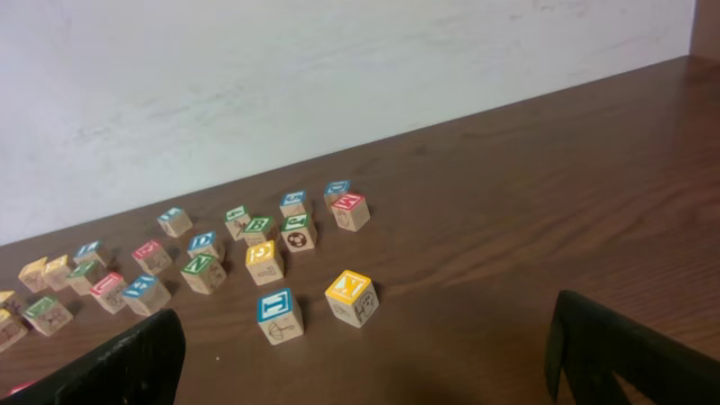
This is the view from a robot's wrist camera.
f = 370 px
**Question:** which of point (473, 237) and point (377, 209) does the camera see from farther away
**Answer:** point (377, 209)

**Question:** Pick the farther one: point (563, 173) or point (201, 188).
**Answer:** point (201, 188)

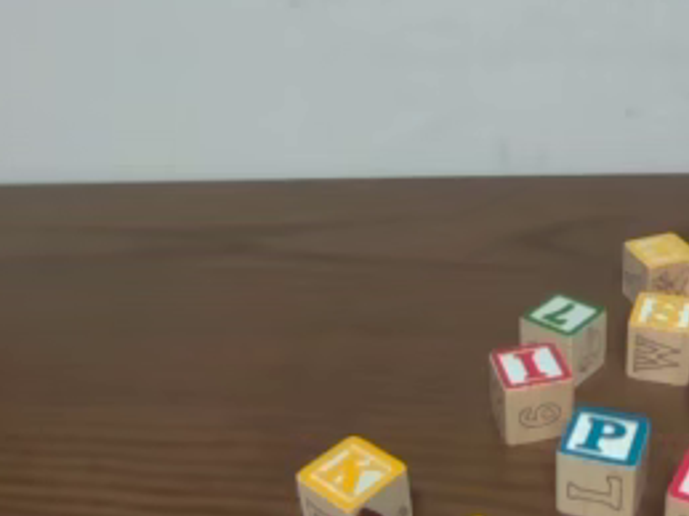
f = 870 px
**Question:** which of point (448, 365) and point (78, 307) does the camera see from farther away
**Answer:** point (78, 307)

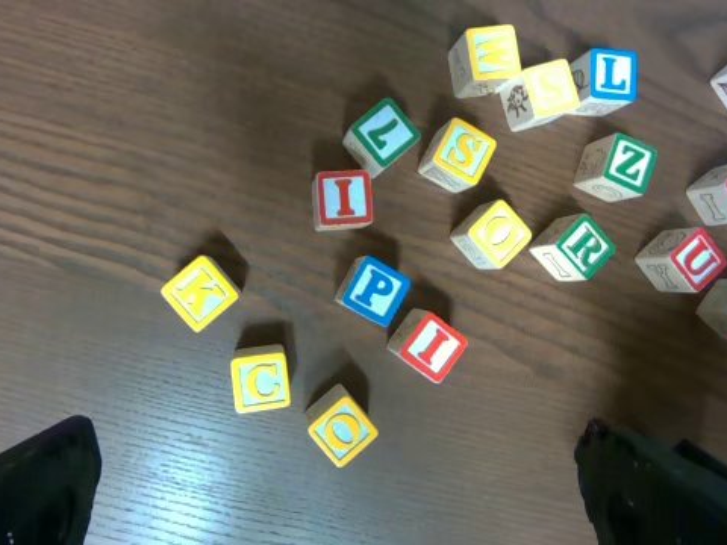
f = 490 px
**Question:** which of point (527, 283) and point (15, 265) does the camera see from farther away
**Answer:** point (527, 283)

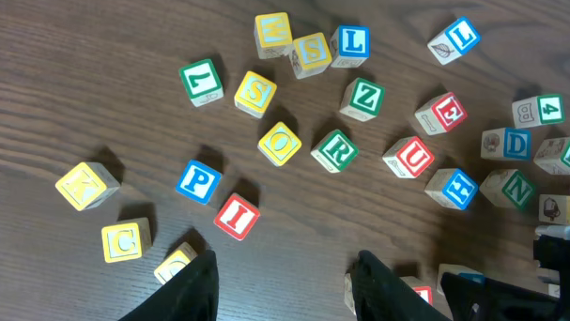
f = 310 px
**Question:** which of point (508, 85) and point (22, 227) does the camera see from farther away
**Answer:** point (508, 85)

